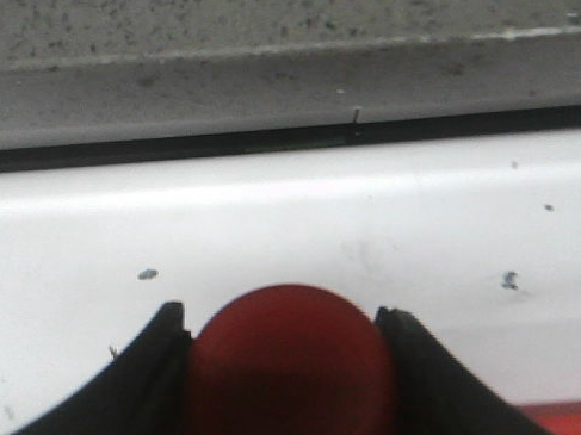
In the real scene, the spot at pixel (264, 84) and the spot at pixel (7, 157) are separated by 12.8 cm, point to point.
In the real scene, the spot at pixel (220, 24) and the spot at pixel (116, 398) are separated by 10.5 cm, point to point.
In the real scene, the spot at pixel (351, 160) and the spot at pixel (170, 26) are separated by 11.1 cm, point to point.
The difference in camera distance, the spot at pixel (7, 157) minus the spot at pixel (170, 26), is 9.0 cm.
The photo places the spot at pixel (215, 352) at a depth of 9.9 cm.
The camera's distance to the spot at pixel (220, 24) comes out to 15.4 cm.
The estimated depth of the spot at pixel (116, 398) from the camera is 8.1 cm.
